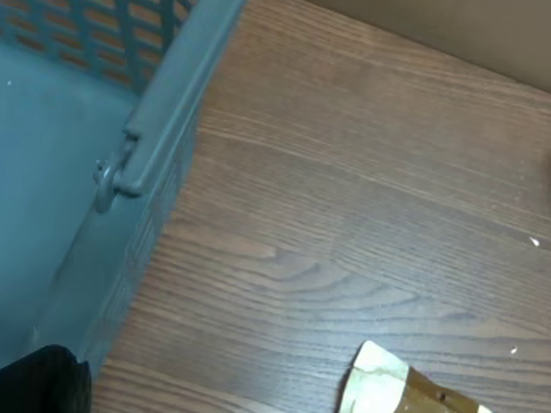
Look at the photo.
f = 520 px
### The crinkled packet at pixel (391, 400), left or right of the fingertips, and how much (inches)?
1.9 in right.

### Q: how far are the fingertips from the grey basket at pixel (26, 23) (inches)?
I'd put it at 15.9 in.

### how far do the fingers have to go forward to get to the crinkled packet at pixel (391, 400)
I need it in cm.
Something like 23.0 cm.

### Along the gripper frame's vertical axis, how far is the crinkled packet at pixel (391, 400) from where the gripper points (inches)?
It's 10.2 in down in the gripper's frame.

